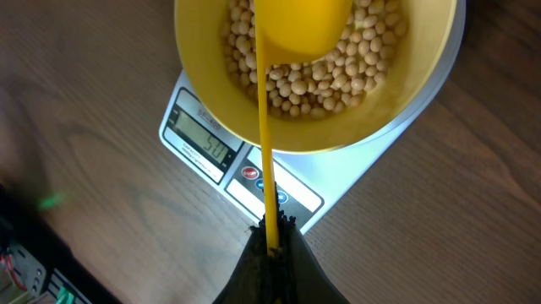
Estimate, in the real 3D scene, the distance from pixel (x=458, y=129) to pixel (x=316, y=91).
~10.0 cm
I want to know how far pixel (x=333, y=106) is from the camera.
~15.0 cm
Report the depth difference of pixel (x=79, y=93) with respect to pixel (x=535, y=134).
~12.3 cm
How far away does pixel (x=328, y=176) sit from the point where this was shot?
~18.9 cm
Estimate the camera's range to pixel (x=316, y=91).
~15.2 cm
